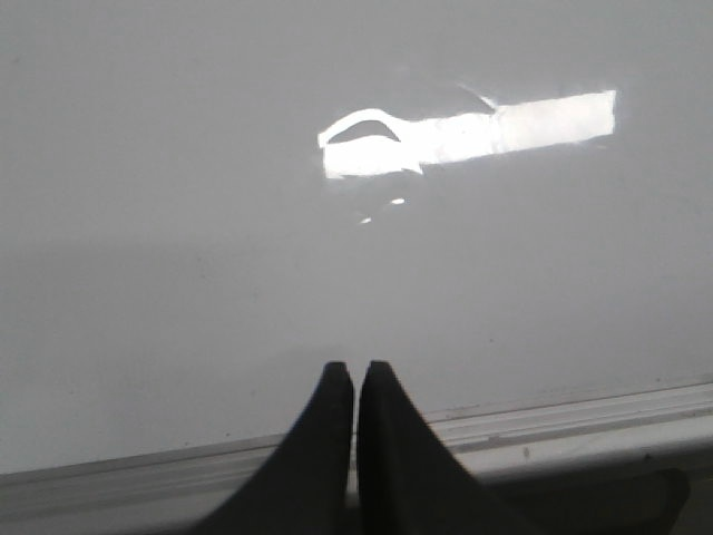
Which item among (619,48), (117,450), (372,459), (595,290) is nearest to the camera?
(372,459)

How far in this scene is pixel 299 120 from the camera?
7.01 inches

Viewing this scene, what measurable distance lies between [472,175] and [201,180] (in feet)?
0.283

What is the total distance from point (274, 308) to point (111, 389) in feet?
0.162

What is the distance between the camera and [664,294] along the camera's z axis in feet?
0.561

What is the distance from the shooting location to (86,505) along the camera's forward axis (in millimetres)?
142

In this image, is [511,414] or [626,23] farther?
[626,23]

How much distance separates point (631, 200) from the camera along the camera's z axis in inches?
7.04

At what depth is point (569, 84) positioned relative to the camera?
189mm

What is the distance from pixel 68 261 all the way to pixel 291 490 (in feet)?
0.403

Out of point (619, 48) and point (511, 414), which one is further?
point (619, 48)

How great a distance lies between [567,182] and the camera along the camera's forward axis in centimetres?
17.9

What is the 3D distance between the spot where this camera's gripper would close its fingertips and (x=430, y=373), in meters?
0.049

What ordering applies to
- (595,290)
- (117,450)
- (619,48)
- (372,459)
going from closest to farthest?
(372,459) → (117,450) → (595,290) → (619,48)

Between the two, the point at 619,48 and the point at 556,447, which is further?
the point at 619,48

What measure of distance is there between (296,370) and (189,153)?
0.245 feet

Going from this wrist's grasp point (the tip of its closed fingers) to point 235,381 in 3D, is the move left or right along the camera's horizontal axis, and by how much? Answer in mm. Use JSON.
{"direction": "left", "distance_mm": 34}

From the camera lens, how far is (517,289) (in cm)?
16.8

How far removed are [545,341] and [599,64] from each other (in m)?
0.099

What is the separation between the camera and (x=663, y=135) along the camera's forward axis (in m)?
0.186

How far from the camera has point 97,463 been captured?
0.147m

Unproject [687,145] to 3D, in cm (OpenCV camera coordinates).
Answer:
(11.1, -3.3, 18.6)

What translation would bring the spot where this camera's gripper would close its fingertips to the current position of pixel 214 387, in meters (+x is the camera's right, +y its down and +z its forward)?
(-0.040, 0.007, 0.038)

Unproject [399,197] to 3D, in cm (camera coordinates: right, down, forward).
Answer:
(1.3, -1.5, 17.4)

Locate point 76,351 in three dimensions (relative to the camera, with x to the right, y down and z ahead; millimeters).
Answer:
(-79, 30, 156)

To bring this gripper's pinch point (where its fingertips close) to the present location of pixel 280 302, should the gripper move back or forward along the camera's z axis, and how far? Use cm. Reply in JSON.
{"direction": "forward", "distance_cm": 4.6}

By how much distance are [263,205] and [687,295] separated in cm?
13.4
